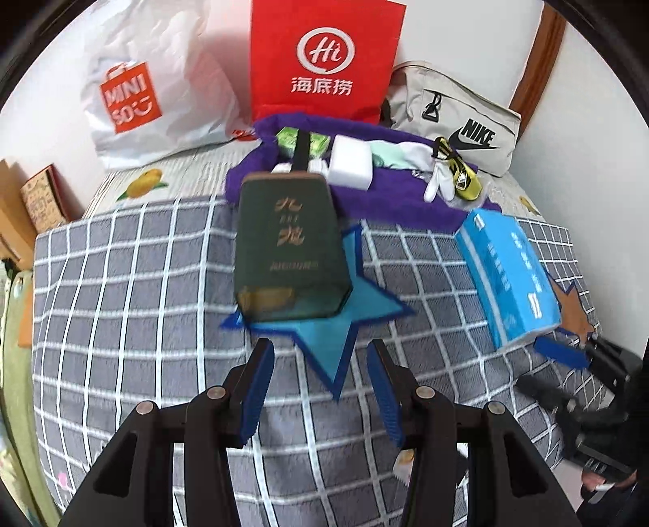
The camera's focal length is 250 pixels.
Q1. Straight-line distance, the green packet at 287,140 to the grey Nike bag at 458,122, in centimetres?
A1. 32.5

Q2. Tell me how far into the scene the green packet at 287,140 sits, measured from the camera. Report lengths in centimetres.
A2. 30.1

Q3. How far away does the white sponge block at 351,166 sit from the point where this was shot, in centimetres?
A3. 27.0

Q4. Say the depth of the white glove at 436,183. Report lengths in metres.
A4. 0.298

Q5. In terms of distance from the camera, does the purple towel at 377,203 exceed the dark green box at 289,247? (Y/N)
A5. Y

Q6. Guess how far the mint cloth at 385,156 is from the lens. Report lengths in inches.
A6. 13.2

